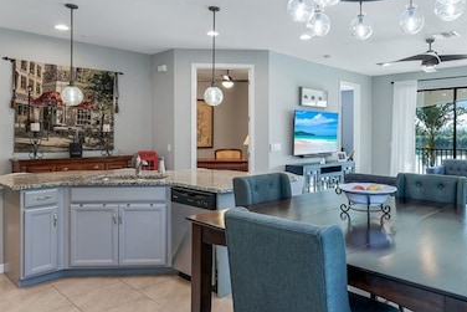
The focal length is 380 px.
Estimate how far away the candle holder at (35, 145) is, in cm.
517.2
